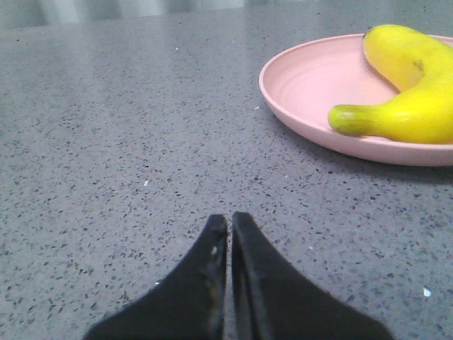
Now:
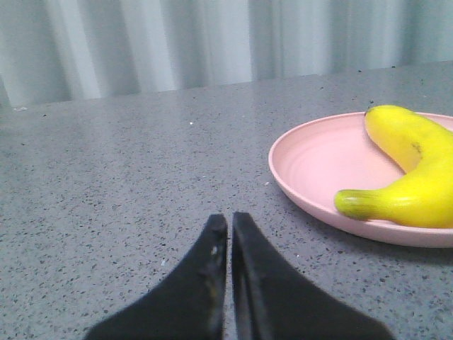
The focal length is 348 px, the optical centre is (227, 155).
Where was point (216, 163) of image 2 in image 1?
[204, 88]
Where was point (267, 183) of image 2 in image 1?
[257, 107]
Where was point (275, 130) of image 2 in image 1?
[267, 56]
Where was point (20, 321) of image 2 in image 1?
out of view
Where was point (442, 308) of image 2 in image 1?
[433, 224]
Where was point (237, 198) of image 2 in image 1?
[225, 122]
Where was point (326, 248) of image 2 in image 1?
[316, 169]
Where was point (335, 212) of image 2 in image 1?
[329, 130]
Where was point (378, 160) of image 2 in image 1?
[374, 84]
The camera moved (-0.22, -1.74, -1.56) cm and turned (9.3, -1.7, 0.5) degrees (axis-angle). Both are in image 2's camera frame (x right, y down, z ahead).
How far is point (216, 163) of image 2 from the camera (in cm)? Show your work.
Match in image 1: (204, 88)
Lens distortion: small
Without the rotation = (204, 88) rotated by (-9.3, 1.7, -0.5) degrees = (214, 146)
Disparity in y = 146 - 163 = -17 px
Pixels from centre = 146 - 155 = -9 px
Depth = (focal length * move down - pixels from centre * move ahead) / disparity = (348 * (-1.74) - (-9) * (-1.56)) / (-17) = (-605.52 - 14.04) / (-17) = -619.56 / (-17) = 36.4 cm
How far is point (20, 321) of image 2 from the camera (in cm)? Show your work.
Match in image 1: out of view, so can't triangulate
Estimated depth ~ 19.9 cm
